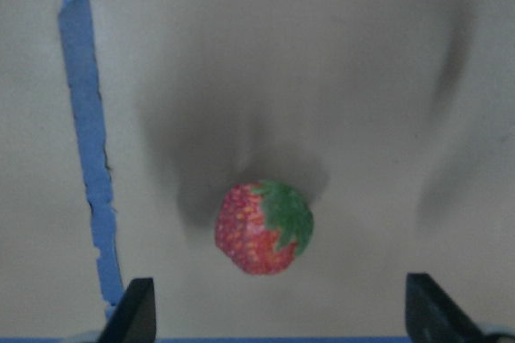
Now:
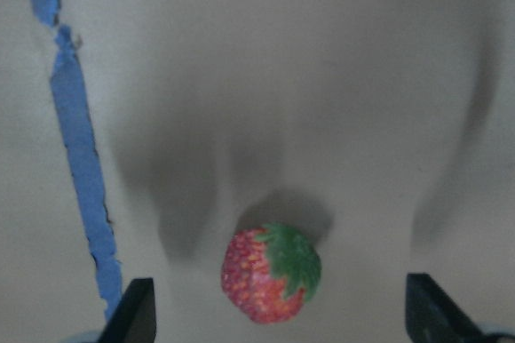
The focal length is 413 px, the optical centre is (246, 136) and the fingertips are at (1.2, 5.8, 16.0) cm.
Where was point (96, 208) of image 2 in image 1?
[95, 153]
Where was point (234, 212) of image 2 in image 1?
[232, 167]
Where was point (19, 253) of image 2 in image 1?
[16, 194]
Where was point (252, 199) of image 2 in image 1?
[251, 155]
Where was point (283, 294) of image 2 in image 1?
[275, 246]
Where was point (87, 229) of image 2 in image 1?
[85, 174]
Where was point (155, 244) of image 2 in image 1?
[152, 194]
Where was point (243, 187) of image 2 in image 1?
[243, 142]
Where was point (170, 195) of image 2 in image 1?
[171, 144]
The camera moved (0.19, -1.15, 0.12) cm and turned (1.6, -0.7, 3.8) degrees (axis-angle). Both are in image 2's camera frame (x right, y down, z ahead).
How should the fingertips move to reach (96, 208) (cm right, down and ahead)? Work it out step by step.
In image 1: (95, 153)
Lens distortion: small
Corrected for the turn = (95, 153) rotated by (-1.6, 0.7, -3.8) degrees = (102, 174)
Parallax in y = 174 − 208 = -34 px
Pixels from centre = 174 − 136 = 38 px
Depth = (focal length × move down − pixels from centre × move ahead) / parallax = (413 × (-1.15) − 38 × 0.12) / (-34) = (-474.95 − 4.56) / (-34) = -479.51 / (-34) = 14.1 cm
Right of the camera = (x − centre x) × depth / focal length = (96 − 246) × 14.1 / 413 = -5.1 cm
Down from the camera = (y − centre y) × depth / focal length = (208 − 136) × 14.1 / 413 = 2.5 cm
From the fingertips = (right, down, depth) − fingertips = (-5.1, 2.5, 14.1) − (1.2, 5.8, 16.0) = (-6.3, -3.3, -1.9) cm
If I closed now, would that point be between the fingertips? no
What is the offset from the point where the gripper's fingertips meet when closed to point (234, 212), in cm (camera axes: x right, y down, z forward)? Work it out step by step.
In image 1: (232, 167)
Lens distortion: small
Corrected for the turn = (232, 167) rotated by (-1.6, 0.7, -3.8) degrees = (239, 179)
Parallax in y = 179 − 212 = -33 px
Pixels from centre = 179 − 136 = 43 px
Depth = (focal length × move down − pixels from centre × move ahead) / parallax = (413 × (-1.15) − 43 × 0.12) / (-33) = (-474.95 − 5.16) / (-33) = -480.11 / (-33) = 14.5 cm
Right of the camera = (x − centre x) × depth / focal length = (234 − 246) × 14.5 / 413 = -0.4 cm
Down from the camera = (y − centre y) × depth / focal length = (212 − 136) × 14.5 / 413 = 2.7 cm
From the fingertips = (right, down, depth) − fingertips = (-0.4, 2.7, 14.5) − (1.2, 5.8, 16.0) = (-1.6, -3.1, -1.5) cm
If I closed now, would that point be between the fingertips? no
